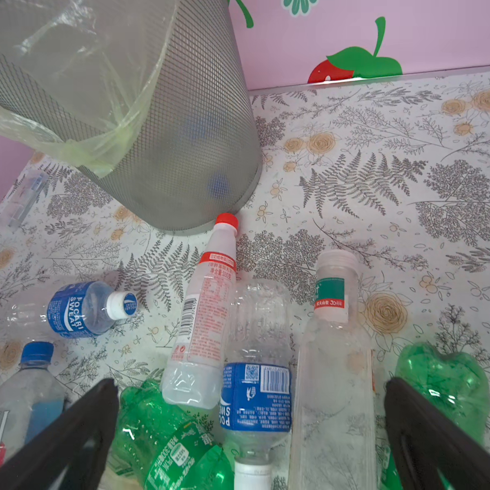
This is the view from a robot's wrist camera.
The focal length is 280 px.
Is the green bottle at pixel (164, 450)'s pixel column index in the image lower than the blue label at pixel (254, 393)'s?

yes

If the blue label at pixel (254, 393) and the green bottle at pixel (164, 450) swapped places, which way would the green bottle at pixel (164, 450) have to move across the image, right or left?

right

